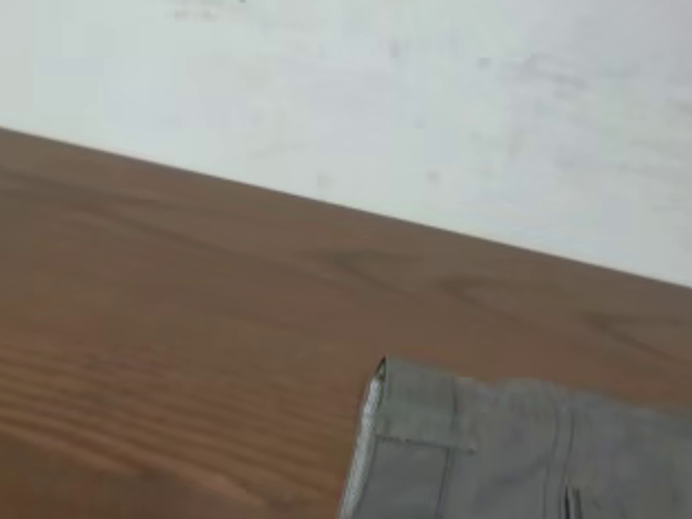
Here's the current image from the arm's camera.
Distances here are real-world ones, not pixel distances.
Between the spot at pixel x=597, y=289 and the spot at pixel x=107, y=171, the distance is 40.3 centimeters.
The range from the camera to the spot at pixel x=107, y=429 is 33.2 centimeters.
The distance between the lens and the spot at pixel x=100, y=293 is 42.8 centimeters.
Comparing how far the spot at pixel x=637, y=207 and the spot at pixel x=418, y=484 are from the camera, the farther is the spot at pixel x=637, y=207.
